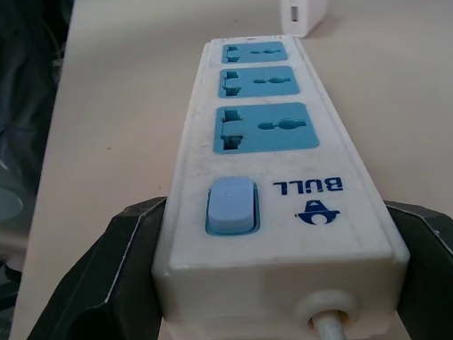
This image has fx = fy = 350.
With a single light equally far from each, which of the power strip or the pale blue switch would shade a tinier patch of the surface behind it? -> the pale blue switch
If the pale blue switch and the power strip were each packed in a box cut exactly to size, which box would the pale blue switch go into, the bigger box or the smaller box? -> the smaller box
